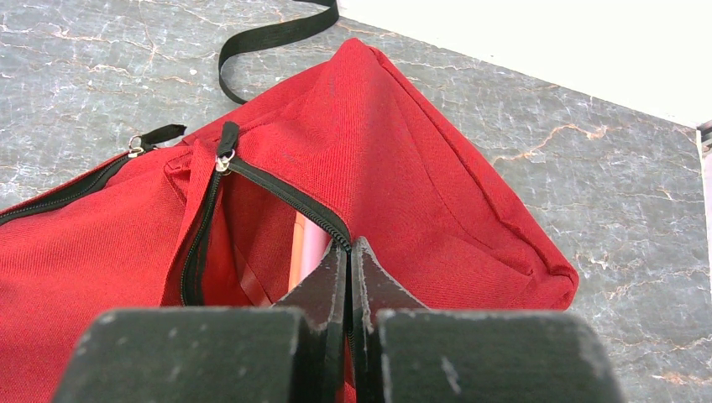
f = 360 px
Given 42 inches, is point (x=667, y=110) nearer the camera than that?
Yep
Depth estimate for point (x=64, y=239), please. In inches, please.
8.9 inches
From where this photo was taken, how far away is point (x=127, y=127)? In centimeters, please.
39.2 centimeters
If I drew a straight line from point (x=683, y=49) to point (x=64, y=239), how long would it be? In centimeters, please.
62.3 centimeters
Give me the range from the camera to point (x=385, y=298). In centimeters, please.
8.4 centimeters
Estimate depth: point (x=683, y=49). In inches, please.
16.3 inches
